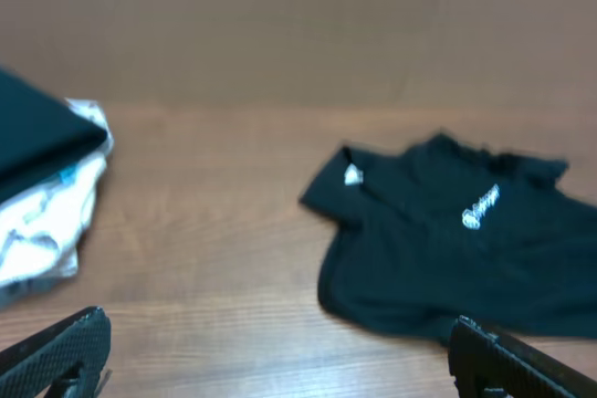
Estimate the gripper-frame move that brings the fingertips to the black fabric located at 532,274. 0.30 m right / 0.20 m down / 0.27 m forward
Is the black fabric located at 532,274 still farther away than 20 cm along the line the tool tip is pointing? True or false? True
